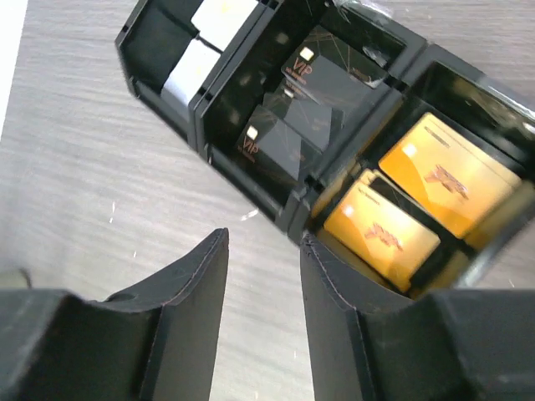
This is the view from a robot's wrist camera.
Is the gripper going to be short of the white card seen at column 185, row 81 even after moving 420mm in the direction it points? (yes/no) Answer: no
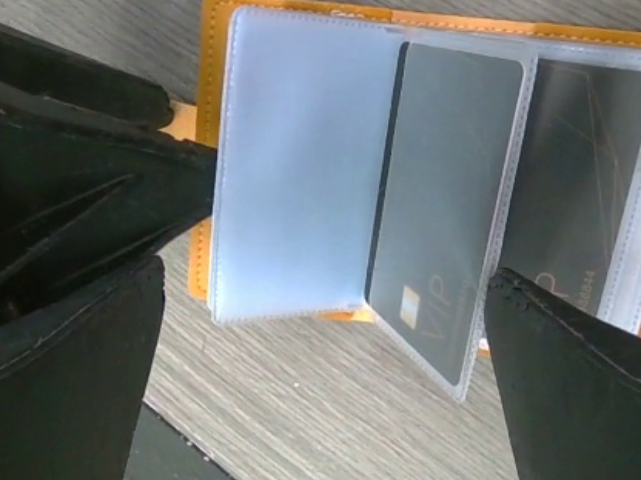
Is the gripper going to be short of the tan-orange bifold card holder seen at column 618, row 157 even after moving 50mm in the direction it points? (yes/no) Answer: no
